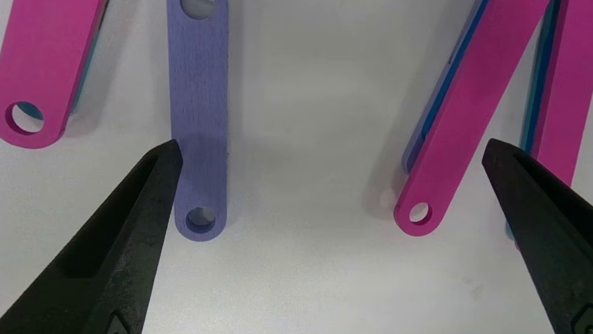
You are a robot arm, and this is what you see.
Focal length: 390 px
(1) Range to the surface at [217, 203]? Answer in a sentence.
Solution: The camera is separated from the surface at [217, 203] by 14 cm.
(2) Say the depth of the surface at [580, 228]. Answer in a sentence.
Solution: The surface at [580, 228] appears at a camera distance of 9 cm.
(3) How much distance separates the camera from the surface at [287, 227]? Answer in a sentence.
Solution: The distance from the camera to the surface at [287, 227] is 15 cm.
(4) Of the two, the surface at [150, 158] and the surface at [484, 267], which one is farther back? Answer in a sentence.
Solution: Seen from the camera, of the surface at [150, 158] and the surface at [484, 267] the further one is the surface at [484, 267].
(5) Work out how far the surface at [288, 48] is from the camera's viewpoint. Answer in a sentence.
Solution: In this image, the depth of the surface at [288, 48] is roughly 13 cm.
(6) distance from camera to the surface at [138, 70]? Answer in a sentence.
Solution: The range from the camera to the surface at [138, 70] is 13 cm.
